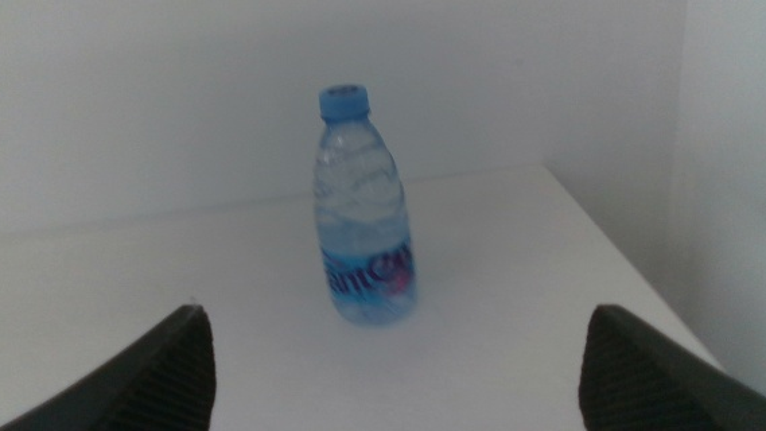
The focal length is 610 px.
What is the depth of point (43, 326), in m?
0.477
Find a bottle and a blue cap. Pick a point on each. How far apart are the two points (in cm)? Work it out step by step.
Bottle: at (361, 214), depth ~ 39.6 cm
Blue cap: at (343, 101), depth ~ 37.7 cm
Offset in the image plane ~ 7.2 cm
Depth offset = 39.6 - 37.7 = 1.9 cm
Straight-line distance = sqrt(offset in the image plane**2 + depth offset**2) = sqrt(7.2**2 + 1.9**2) = 7.4 cm
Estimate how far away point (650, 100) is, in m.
0.635
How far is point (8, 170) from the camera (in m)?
0.627
